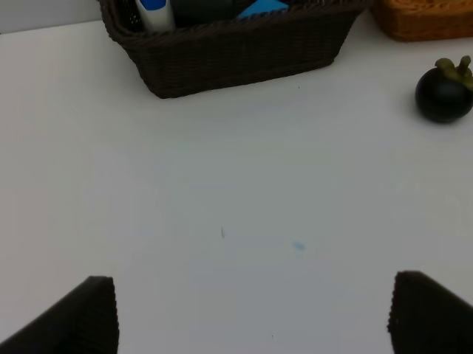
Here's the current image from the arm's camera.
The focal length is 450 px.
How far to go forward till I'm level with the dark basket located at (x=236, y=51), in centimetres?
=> 39.5
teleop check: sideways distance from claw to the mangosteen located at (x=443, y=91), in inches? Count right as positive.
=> 8.2
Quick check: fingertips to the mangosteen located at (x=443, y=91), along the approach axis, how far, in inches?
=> 14.3
